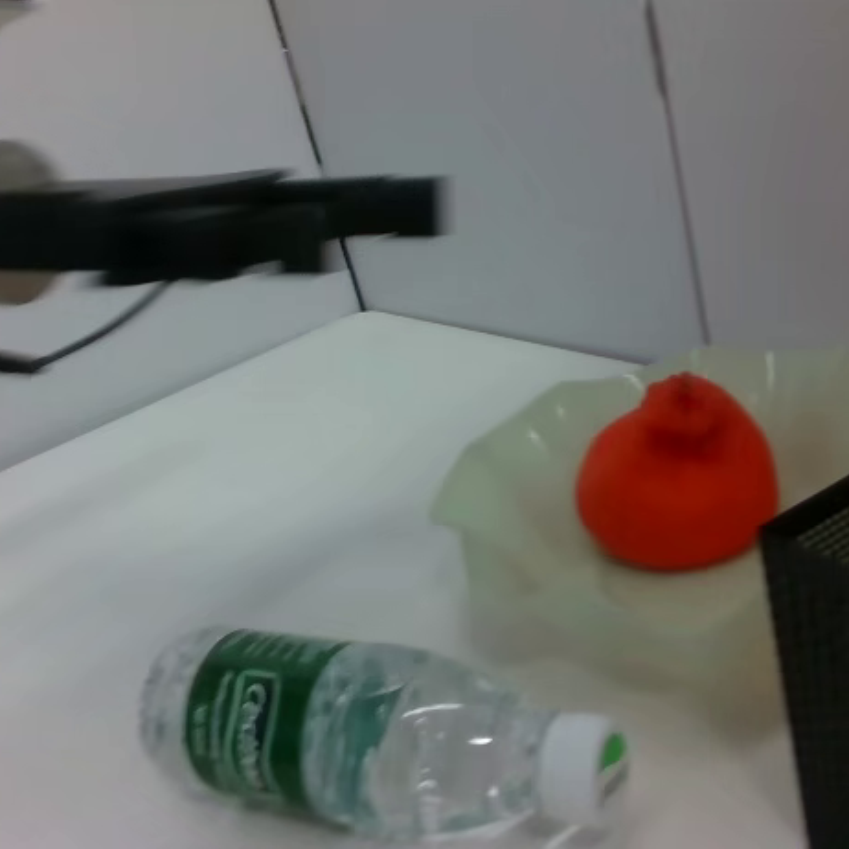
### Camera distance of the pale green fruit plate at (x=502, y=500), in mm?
521 millimetres

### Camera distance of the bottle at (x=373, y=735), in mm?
360 millimetres

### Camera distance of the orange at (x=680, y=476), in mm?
465 millimetres

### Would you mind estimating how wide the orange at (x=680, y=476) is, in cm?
8.6 centimetres

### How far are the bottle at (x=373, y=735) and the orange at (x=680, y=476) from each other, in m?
0.184 metres

